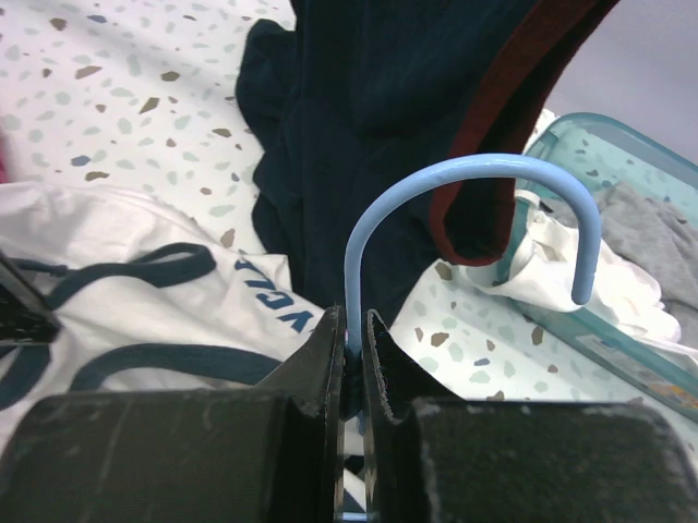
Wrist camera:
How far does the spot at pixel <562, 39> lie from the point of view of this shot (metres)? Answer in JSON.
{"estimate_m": 0.179}

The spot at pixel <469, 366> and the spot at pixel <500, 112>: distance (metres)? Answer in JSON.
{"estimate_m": 0.247}

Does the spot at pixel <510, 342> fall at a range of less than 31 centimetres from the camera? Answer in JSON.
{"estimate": false}

